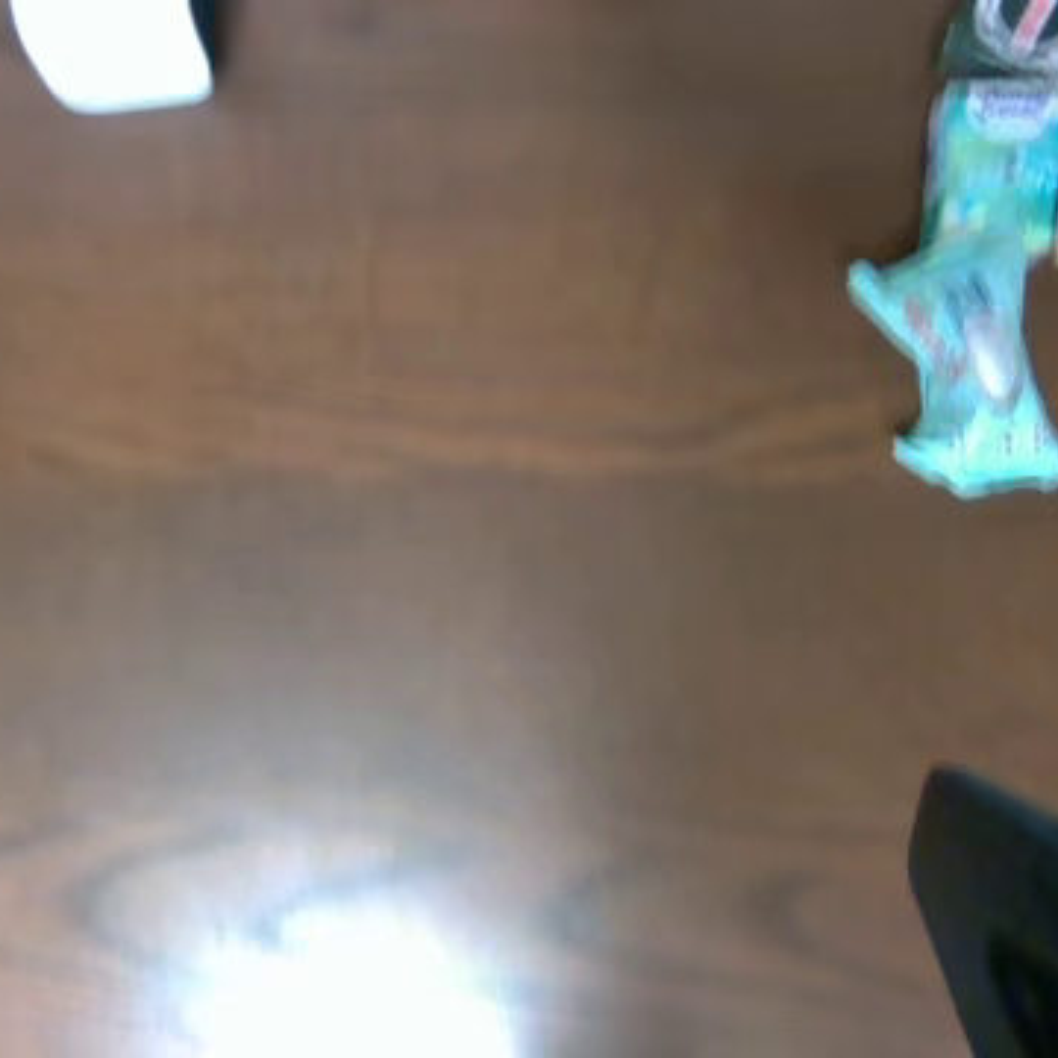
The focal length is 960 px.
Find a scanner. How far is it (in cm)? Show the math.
Location: (116, 54)
Endpoints: (27, 57), (218, 57)
Size in pixels = 218 - 27 = 191 px
Actual size ≈ 9.6 cm
Distance = focal length × actual size / size in pixels = 960 × 9.6 / 191 = 48.3 cm
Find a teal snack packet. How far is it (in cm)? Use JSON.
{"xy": [977, 324], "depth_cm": 41.3}
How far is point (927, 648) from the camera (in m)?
0.442
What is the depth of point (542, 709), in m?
0.463
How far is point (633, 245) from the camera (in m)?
0.483
